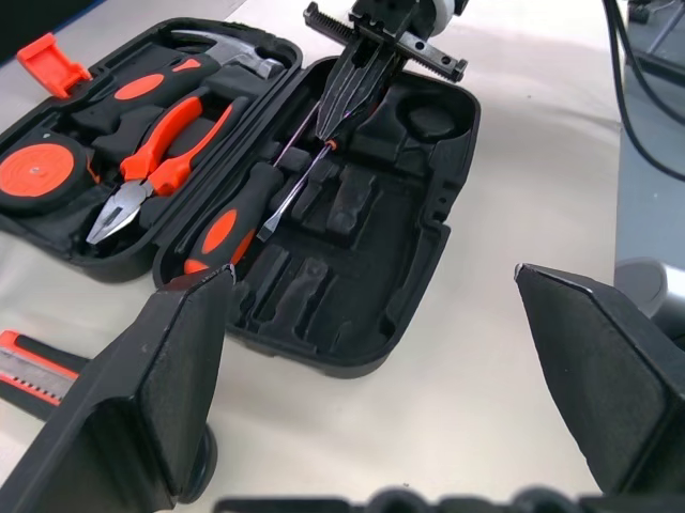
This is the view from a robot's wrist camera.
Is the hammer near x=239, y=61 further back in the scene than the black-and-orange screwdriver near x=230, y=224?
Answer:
Yes.
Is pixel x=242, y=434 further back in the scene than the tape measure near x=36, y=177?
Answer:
No.
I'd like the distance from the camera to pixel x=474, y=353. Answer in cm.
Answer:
23.5 cm.
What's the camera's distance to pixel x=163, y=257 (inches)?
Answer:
9.0 in.
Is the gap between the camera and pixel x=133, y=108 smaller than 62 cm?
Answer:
Yes.
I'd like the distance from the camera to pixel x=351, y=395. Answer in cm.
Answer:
21.9 cm.
